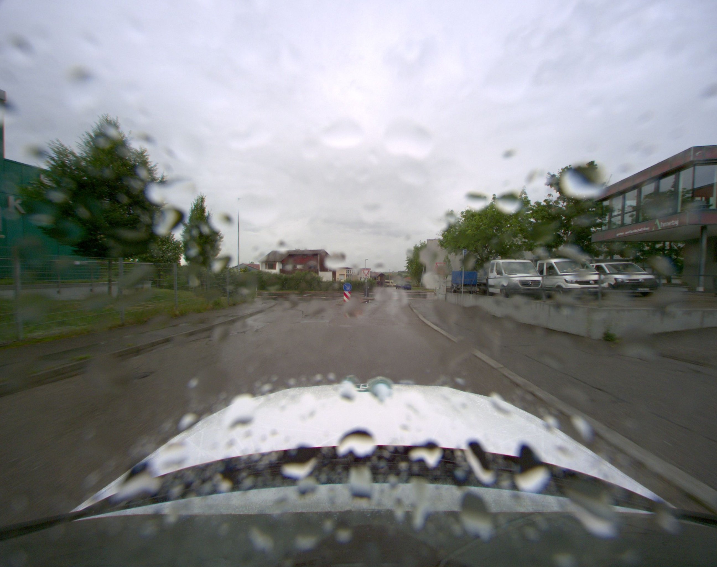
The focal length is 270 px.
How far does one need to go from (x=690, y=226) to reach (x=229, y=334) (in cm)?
2245

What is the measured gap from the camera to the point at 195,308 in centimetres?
1219

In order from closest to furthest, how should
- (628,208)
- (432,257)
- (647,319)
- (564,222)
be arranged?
(647,319) < (628,208) < (564,222) < (432,257)

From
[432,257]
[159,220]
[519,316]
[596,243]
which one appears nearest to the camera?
[519,316]

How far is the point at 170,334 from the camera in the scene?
24.7 ft

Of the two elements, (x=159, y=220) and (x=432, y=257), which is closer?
(x=159, y=220)

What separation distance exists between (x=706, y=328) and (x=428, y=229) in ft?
56.3

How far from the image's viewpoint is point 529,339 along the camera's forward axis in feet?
21.9

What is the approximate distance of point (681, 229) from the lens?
14763 mm

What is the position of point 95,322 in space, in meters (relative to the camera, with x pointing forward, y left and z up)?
(7.63, 7.62, -1.13)

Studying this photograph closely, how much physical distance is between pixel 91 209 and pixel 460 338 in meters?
14.2

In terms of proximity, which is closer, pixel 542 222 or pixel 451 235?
pixel 451 235

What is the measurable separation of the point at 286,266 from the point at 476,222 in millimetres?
46467

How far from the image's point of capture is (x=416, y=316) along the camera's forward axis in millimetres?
12217

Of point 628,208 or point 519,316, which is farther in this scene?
point 628,208

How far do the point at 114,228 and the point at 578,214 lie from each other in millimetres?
30544

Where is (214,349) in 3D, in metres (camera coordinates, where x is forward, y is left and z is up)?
(6.37, 3.53, -1.59)

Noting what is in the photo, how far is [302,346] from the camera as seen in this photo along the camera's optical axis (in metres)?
6.48

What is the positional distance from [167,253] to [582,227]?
3839cm

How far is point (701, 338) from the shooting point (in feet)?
18.9

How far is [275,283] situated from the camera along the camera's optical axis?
160 feet

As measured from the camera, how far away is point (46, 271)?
12569 mm

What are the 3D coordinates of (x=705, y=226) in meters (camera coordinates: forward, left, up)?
(13.15, -16.75, 2.69)
